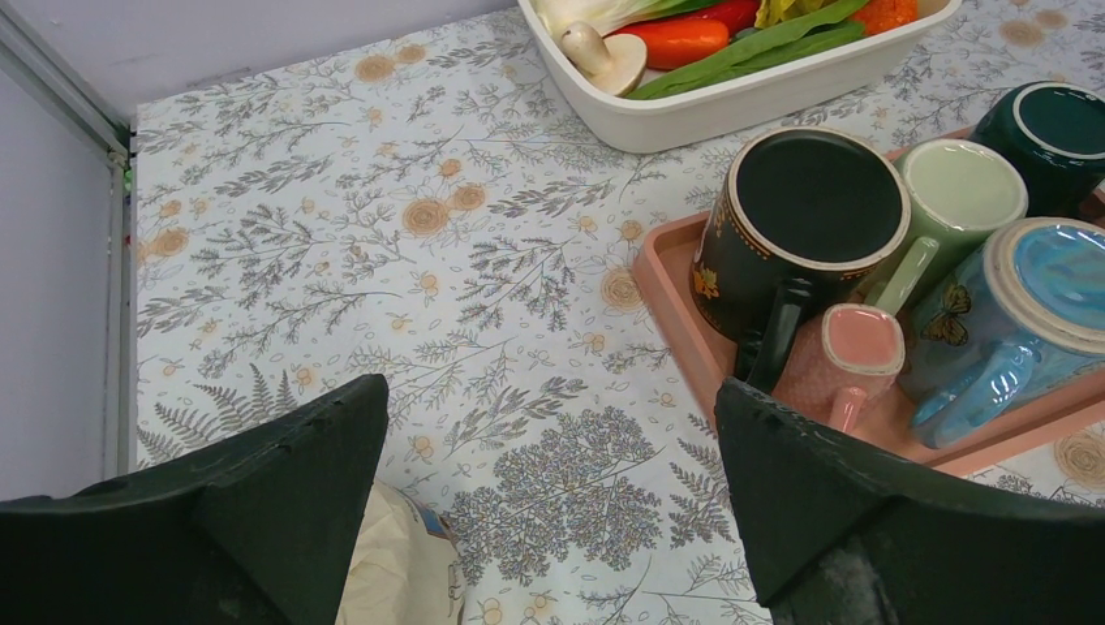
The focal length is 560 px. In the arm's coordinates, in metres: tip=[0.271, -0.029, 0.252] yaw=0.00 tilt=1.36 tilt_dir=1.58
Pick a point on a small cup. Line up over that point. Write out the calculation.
Small cup: pixel (1041, 126)
Where the gripper would land: (569, 523)
Error right in the picture ≈ 0.314 m
Error up in the picture ≈ 0.230 m
Picture right, in the arm's axes = (cos(yaw), sin(yaw)) = (cos(0.00), sin(0.00)) = (1.000, 0.000)
Picture up, in the arm's axes = (-sin(yaw), cos(yaw)) = (0.000, 1.000)
Move = error right * picture right + error up * picture up = 0.314 * (1.000, 0.000) + 0.230 * (0.000, 1.000) = (0.314, 0.230) m
Target = tip + move = (0.271, -0.029) + (0.314, 0.230) = (0.585, 0.201) m
Length of the move = sqrt(0.314^2 + 0.230^2) = 0.389 m
Already lined up (within 0.02 m)? 0.389 >= 0.02, so no
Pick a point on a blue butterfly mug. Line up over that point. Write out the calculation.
Blue butterfly mug: pixel (1006, 326)
Where the gripper would land: (569, 523)
Error right in the picture ≈ 0.228 m
Error up in the picture ≈ 0.078 m
Picture right, in the arm's axes = (cos(yaw), sin(yaw)) = (cos(0.00), sin(0.00)) = (1.000, 0.000)
Picture up, in the arm's axes = (-sin(yaw), cos(yaw)) = (0.000, 1.000)
Move = error right * picture right + error up * picture up = 0.228 * (1.000, 0.000) + 0.078 * (0.000, 1.000) = (0.228, 0.078) m
Target = tip + move = (0.271, -0.029) + (0.228, 0.078) = (0.499, 0.049) m
Length of the move = sqrt(0.228^2 + 0.078^2) = 0.241 m
Already lined up (within 0.02 m)? 0.241 >= 0.02, so no
